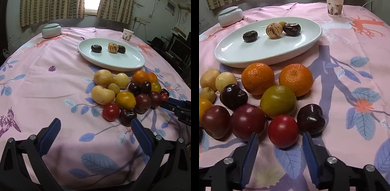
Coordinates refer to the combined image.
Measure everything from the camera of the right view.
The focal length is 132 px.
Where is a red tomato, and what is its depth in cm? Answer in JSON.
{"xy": [282, 130], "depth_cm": 12.0}
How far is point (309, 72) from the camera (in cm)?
16.4
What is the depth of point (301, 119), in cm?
13.4
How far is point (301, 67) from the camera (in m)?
0.17
